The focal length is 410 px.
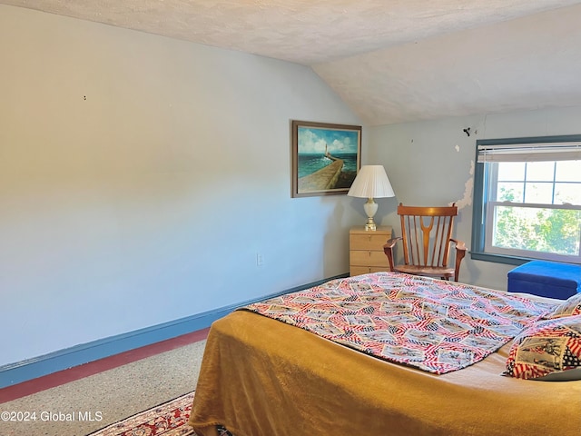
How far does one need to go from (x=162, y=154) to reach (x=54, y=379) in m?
1.68

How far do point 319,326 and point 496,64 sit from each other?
8.60 feet

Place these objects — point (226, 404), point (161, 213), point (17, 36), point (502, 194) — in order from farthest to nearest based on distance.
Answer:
point (502, 194)
point (161, 213)
point (17, 36)
point (226, 404)

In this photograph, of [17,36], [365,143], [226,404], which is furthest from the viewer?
[365,143]

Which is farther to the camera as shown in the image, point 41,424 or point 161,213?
point 161,213

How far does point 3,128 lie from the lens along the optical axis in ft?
8.06

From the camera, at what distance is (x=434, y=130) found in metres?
4.17

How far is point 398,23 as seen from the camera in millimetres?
2779

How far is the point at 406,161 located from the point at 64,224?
331cm

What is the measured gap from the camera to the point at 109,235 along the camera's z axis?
9.52 ft

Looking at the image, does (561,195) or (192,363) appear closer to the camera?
(192,363)

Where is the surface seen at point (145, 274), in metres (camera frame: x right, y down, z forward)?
(-1.10, 0.43, 3.11)

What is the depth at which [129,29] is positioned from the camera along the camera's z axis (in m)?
2.89

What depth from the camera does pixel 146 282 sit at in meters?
3.12

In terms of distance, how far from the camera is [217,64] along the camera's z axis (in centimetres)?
337

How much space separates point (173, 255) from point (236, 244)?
1.93 ft

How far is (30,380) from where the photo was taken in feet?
8.61

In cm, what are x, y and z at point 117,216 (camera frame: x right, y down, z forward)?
(-123, -1, 293)

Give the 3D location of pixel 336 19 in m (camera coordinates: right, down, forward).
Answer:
(0.30, -1.30, 2.69)

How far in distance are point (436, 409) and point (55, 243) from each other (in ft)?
8.19

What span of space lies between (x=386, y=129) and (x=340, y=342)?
3.44 m

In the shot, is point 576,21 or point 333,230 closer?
point 576,21

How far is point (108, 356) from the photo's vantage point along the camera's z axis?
9.68ft
